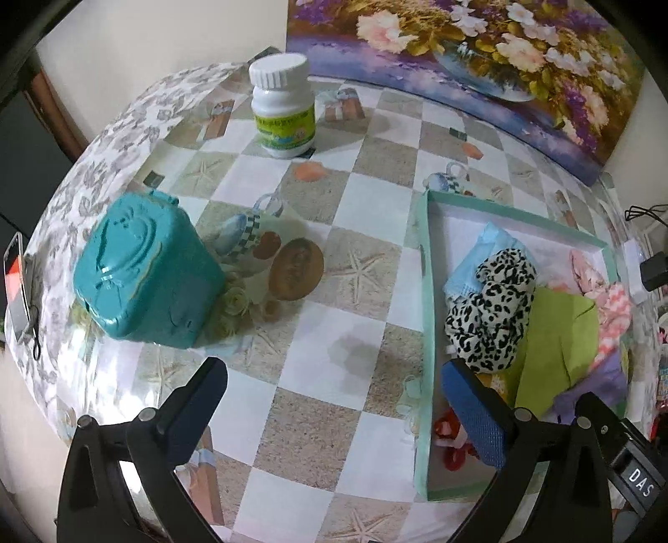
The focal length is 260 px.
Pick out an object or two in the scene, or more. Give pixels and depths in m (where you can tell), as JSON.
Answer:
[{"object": "white bottle", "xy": [284, 112], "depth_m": 0.180}, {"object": "flower painting", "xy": [479, 54]}, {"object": "leopard scrunchie", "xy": [491, 309], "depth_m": 0.146}, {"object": "teal lidded box", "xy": [146, 272], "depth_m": 0.102}, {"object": "tray", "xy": [426, 317], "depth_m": 0.171}]

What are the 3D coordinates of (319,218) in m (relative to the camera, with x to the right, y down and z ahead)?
(-0.011, -0.058, 0.213)

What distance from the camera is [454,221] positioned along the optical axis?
0.211 meters

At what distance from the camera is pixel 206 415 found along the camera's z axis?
81mm

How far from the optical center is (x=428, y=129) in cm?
26.2

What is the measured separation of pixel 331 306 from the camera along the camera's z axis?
18.8 centimetres

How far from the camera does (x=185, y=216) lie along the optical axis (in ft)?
0.394

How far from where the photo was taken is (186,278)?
0.434 ft

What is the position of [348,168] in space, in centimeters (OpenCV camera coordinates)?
(1.6, -11.6, 23.3)

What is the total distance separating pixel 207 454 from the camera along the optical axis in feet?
0.479

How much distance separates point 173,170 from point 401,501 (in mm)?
389

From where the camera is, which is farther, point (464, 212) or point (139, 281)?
point (464, 212)

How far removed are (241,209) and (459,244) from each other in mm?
197

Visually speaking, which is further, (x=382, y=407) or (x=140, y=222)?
(x=382, y=407)

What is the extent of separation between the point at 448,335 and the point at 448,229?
0.324 feet

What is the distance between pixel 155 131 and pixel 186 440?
0.421m

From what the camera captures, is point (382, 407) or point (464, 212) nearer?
point (382, 407)

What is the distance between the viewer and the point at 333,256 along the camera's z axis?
0.201m
